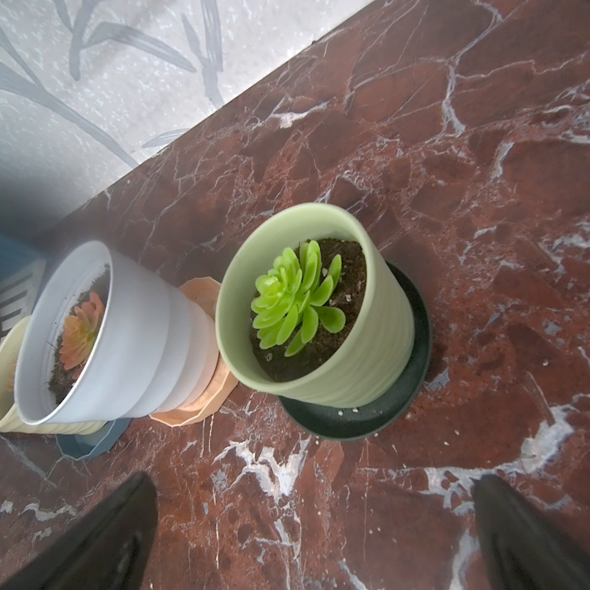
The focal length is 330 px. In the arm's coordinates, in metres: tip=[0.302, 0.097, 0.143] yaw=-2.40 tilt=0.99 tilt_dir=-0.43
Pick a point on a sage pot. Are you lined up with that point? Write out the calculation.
Sage pot: at (362, 352)
Where the gripper would land if it went straight down: (430, 470)
Error right in the picture ≈ -0.006 m
Error up in the picture ≈ 0.050 m
Picture right, in the arm's axes = (cos(yaw), sin(yaw)) = (cos(-2.40), sin(-2.40)) = (-0.737, -0.675)
Picture up, in the arm's axes = (-sin(yaw), cos(yaw)) = (0.675, -0.737)
Move = error right × picture right + error up × picture up = -0.006 × (-0.737, -0.675) + 0.050 × (0.675, -0.737) = (0.038, -0.033) m
Goal = tip + move = (0.302, 0.097) + (0.038, -0.033) = (0.340, 0.064) m
Distance to move = √(0.038² + (-0.033)²) = 0.050 m
Lined up (within 0.02 m)? 0.050 ≥ 0.02, so no
